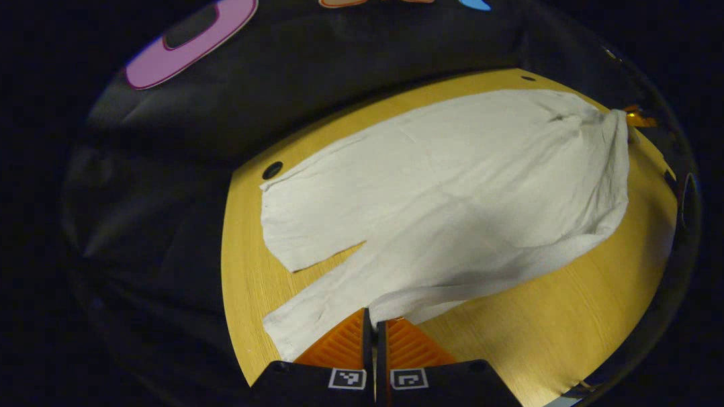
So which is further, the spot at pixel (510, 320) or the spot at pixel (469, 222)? the spot at pixel (469, 222)
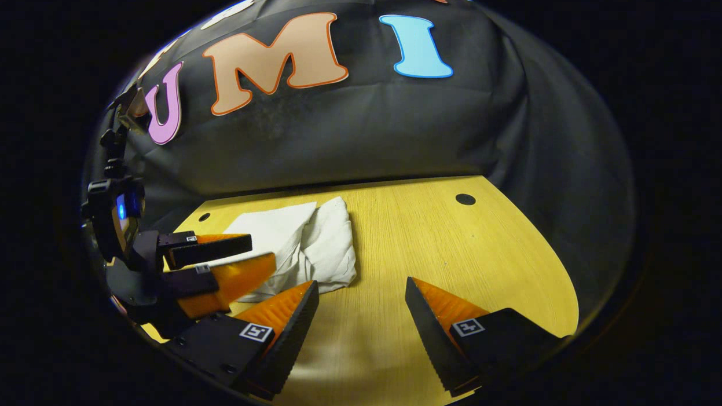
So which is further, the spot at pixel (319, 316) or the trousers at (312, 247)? the trousers at (312, 247)
